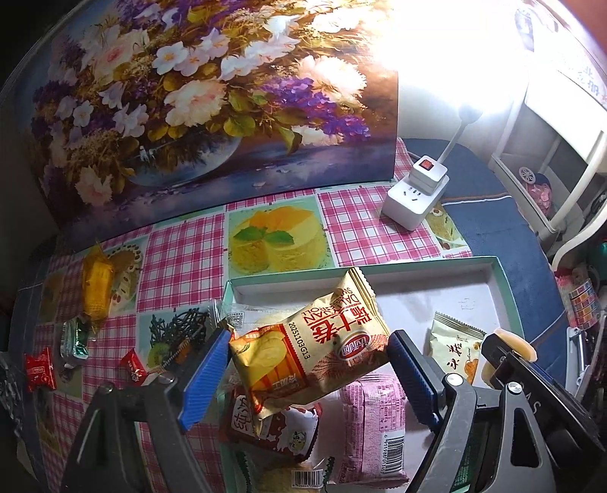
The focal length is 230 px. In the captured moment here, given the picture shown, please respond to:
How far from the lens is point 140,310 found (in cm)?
22.5

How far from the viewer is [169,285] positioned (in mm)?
240

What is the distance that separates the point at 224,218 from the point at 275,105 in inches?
6.05

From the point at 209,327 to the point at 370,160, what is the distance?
277mm

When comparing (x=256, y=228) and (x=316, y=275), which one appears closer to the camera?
(x=316, y=275)

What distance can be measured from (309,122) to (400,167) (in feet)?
0.537

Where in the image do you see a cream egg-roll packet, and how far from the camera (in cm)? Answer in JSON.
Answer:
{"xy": [315, 341], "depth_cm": 10.6}

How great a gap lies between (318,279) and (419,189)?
0.552 feet

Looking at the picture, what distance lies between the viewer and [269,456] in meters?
0.144

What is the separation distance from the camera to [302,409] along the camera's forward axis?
6.12 inches

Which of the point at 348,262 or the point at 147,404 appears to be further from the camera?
the point at 348,262

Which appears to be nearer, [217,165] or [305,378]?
[305,378]

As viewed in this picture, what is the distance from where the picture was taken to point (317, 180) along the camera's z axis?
29.0 centimetres

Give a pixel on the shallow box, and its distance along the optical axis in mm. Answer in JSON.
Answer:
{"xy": [505, 288], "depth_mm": 186}

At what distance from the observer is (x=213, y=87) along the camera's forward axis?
0.183m

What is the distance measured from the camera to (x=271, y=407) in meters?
0.098

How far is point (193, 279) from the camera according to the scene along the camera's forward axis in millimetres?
242

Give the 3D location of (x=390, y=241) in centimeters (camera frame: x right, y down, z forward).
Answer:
(9.4, -2.9, 25.2)

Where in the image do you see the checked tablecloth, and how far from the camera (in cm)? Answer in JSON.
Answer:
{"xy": [182, 258], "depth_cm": 25.7}

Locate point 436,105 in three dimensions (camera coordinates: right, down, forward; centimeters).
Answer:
(24.0, -30.0, 30.7)
